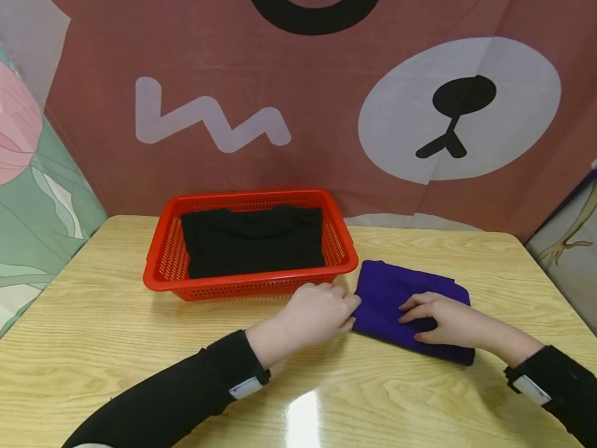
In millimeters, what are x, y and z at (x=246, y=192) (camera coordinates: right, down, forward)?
(-114, -77, 643)

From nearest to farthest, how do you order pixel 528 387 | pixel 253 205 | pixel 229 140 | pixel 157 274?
pixel 528 387
pixel 157 274
pixel 229 140
pixel 253 205

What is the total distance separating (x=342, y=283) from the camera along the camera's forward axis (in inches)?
22.81

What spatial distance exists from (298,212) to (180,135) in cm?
29.4

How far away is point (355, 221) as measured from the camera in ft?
2.381

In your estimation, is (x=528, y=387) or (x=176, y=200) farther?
(x=176, y=200)

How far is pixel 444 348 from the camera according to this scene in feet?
1.544

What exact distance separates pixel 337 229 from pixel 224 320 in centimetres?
27.4

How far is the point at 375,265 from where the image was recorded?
1.928 ft

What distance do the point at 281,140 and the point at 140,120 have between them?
26.2 centimetres

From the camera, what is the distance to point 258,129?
0.547 meters

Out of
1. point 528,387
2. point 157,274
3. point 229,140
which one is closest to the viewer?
point 528,387

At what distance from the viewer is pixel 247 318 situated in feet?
1.688

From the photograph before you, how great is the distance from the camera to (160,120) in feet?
1.779

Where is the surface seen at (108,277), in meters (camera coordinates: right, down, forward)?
(-0.376, 0.117, 0.583)

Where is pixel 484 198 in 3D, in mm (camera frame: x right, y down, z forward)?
(405, -61, 638)

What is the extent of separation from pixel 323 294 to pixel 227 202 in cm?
34.3

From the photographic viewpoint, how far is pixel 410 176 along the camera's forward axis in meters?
0.601

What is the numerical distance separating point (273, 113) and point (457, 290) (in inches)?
19.80

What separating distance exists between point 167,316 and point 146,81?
0.450 m

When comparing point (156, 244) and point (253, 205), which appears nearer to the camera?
point (156, 244)

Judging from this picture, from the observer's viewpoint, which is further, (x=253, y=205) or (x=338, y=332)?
(x=253, y=205)

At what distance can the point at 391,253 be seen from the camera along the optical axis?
0.648m
